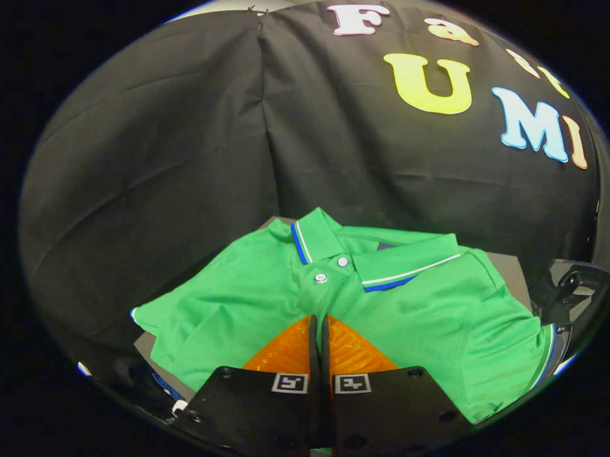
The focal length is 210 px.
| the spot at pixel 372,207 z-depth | 29.6 in |
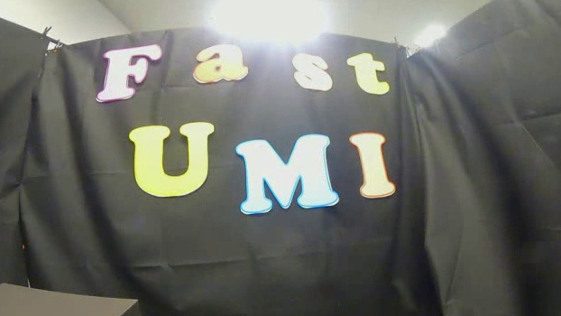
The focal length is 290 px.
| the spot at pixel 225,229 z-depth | 38.0 in |
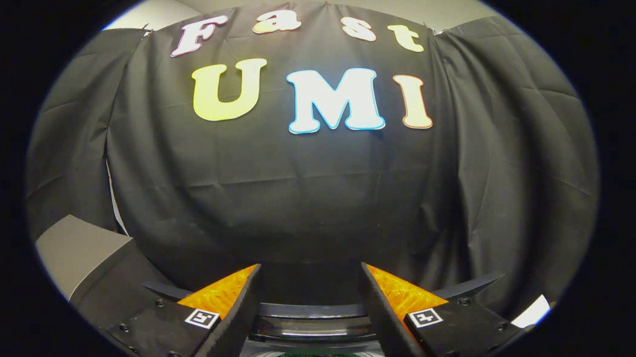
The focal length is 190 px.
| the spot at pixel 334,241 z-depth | 29.3 in |
